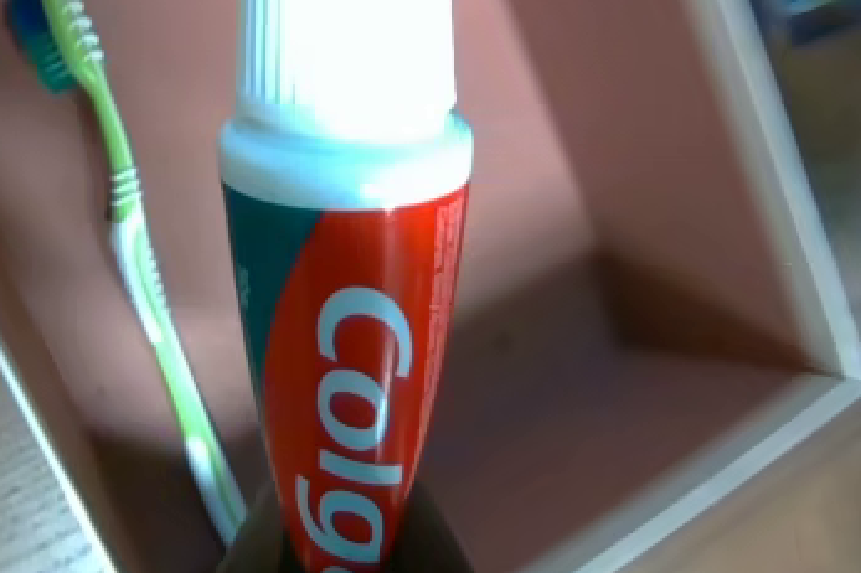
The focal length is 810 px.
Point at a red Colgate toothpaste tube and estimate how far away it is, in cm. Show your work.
Position in the image: (346, 135)
Edges: (236, 277), (455, 277)
Span in pixels = 455 - 236 = 219 px
True span ≈ 1.8 cm
Depth = focal length * true span / span in pixels = 810 * 1.8 / 219 = 6.7 cm
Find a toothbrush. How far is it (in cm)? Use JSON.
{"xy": [48, 18], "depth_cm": 21.4}
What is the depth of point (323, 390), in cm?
6.7
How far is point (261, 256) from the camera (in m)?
0.065
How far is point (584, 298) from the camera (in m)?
0.296
